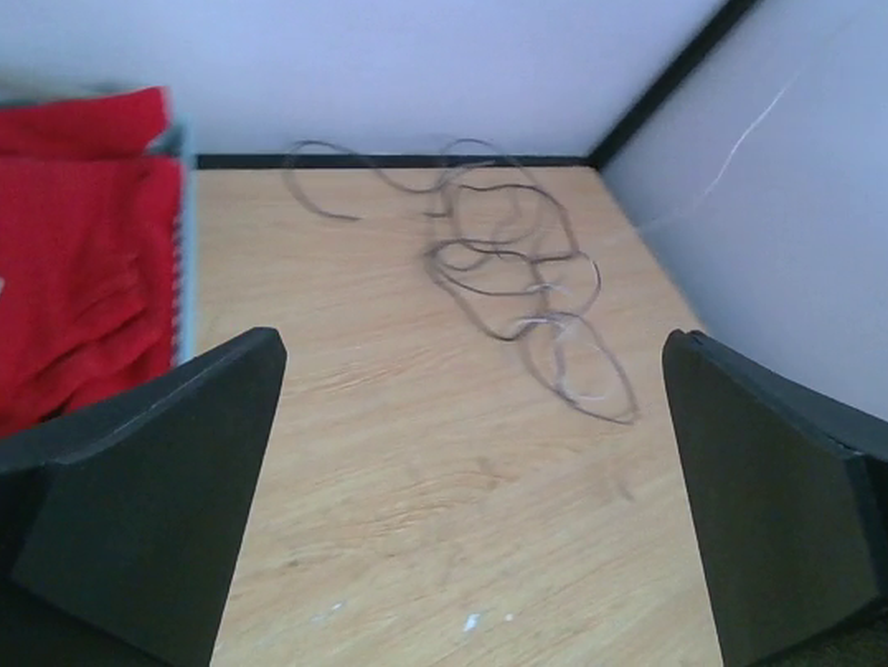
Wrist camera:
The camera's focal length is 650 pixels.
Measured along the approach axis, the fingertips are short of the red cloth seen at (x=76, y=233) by 22.5 cm.
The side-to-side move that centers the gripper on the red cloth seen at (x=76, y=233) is 26.5 cm left.
